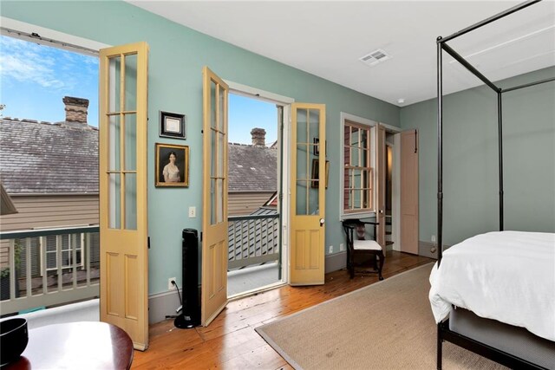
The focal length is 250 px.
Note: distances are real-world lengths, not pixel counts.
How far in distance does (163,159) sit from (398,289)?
3.15m

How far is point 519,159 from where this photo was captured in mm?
3650

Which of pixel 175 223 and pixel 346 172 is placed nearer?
pixel 175 223

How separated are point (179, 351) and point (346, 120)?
3.78 metres

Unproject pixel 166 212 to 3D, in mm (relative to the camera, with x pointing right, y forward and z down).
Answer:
(-1090, 2488, 274)

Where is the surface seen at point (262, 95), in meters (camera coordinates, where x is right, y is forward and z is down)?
(-0.19, 3.15, -1.11)

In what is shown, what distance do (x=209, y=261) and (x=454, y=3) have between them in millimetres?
3248

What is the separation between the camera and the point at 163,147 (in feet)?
8.05

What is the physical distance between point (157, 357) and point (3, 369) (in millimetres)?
1191

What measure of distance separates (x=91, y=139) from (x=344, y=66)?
12.7 ft

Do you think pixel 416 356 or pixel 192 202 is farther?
pixel 192 202

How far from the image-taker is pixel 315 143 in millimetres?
3543

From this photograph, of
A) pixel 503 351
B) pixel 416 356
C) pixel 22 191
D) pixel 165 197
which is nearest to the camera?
pixel 503 351

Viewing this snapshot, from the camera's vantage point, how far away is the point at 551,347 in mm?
1480

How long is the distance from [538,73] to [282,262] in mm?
4436

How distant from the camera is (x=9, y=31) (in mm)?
1821

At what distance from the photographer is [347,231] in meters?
3.87

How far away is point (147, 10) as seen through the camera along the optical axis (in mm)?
2359

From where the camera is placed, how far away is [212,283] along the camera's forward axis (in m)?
2.48

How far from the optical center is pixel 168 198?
250cm

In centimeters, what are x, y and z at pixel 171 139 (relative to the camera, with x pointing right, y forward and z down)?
(-106, 252, -45)

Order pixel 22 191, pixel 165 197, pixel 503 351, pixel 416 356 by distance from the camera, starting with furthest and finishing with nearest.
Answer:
pixel 22 191 > pixel 165 197 > pixel 416 356 > pixel 503 351
